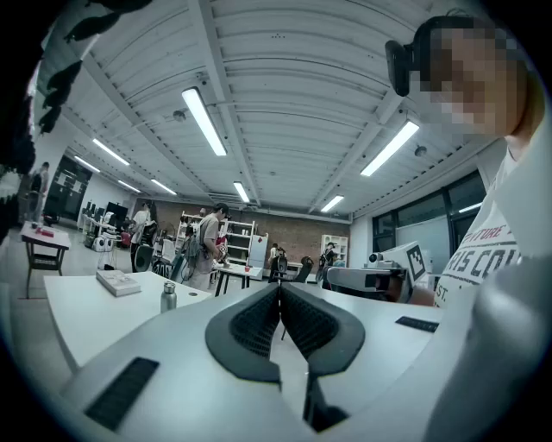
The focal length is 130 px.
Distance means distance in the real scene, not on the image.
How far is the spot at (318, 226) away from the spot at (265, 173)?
2.94 m
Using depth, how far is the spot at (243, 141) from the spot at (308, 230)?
3.75 m
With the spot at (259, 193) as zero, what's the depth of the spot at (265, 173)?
-1.21 m
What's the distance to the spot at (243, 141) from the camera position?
2.08 m
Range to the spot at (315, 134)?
1.78 m
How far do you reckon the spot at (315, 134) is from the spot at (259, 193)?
2.87 m
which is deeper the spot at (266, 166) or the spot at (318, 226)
the spot at (318, 226)
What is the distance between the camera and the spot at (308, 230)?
4.85 m
